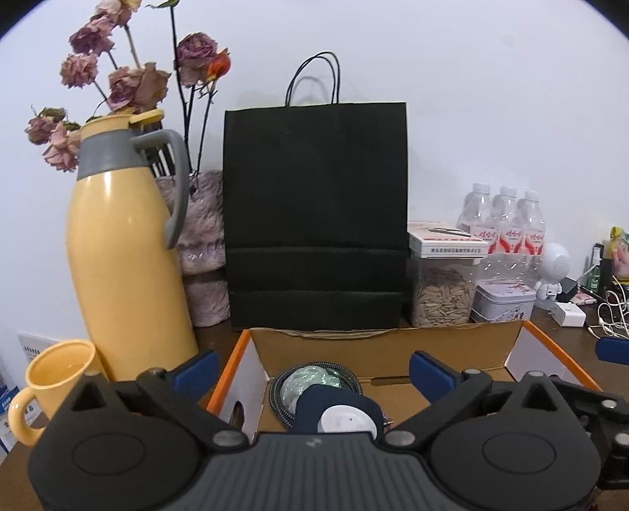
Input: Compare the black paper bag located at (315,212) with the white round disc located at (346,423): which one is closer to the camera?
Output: white round disc
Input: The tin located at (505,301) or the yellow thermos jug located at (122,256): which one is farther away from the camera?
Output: tin
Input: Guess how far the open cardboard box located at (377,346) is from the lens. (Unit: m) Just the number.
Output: 0.297
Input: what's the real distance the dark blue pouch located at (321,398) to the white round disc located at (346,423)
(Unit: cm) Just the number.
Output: 3.9
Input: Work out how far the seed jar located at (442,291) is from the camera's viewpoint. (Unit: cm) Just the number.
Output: 39.7
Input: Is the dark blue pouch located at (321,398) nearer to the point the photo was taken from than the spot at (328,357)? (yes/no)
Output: Yes.
